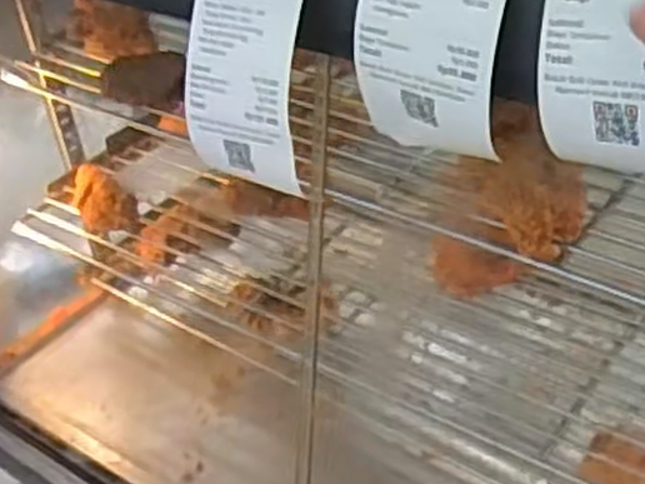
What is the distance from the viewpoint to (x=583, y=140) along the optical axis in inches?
17.16

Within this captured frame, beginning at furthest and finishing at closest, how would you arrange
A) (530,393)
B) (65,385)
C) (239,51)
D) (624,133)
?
(65,385) > (530,393) > (239,51) > (624,133)

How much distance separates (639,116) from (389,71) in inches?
5.27

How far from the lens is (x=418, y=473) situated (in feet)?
2.626

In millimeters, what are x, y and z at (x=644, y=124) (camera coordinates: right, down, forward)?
(142, -52, 416)

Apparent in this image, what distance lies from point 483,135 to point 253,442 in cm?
47.9

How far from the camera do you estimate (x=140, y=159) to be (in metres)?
1.027

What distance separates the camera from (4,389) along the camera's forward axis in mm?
970

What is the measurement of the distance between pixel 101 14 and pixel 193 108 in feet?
0.976

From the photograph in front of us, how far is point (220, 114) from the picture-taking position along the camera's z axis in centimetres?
56.6

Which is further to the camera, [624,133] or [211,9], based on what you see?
[211,9]

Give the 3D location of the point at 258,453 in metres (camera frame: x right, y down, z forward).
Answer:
(-0.055, 0.185, 0.864)

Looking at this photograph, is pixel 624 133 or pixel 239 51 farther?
pixel 239 51

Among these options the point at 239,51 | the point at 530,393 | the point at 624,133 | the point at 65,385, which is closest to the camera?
the point at 624,133

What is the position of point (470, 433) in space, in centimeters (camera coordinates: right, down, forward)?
(12.7, 16.3, 82.8)

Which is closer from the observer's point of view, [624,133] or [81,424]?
[624,133]

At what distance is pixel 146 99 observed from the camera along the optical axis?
30.88 inches

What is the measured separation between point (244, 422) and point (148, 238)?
0.213m

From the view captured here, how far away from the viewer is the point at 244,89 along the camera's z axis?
54.6 cm

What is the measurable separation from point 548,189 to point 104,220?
1.466 feet

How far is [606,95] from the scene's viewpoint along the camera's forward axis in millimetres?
421

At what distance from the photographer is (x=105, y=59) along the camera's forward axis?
83.7 centimetres

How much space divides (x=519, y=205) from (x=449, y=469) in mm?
318
